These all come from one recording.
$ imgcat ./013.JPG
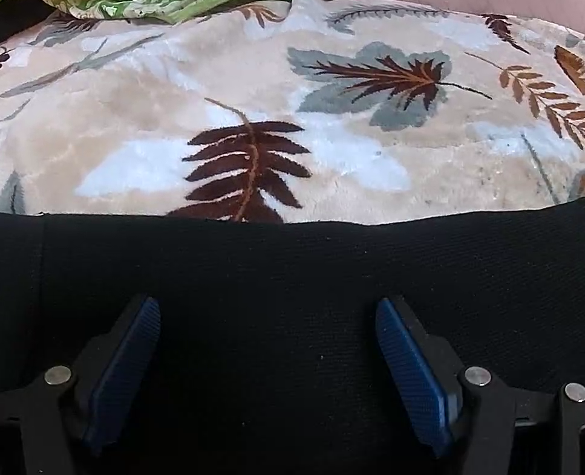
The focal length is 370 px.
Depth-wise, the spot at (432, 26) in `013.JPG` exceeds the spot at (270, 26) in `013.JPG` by 5.0 cm.
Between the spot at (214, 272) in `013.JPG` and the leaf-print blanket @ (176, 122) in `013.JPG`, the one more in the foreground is the spot at (214, 272) in `013.JPG`.
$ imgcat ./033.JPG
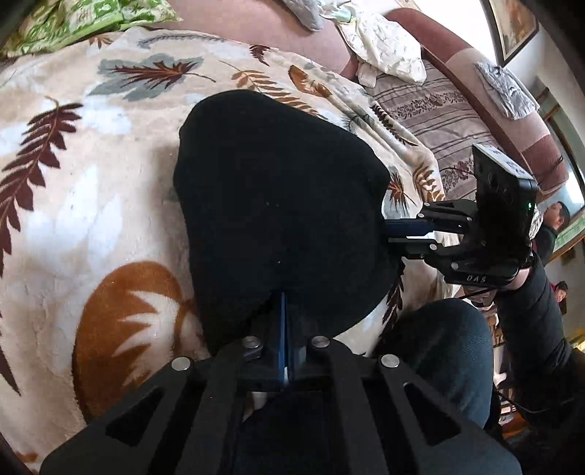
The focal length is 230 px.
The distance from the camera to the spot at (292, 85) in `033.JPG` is 33.6 cm.
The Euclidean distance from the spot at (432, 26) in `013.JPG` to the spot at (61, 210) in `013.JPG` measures 40.6 cm.
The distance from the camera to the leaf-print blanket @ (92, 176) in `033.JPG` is 10.7 cm.
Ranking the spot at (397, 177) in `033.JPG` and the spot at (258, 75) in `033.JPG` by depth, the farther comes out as the spot at (397, 177) in `033.JPG`.
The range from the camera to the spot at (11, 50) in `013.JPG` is 30.2 cm.
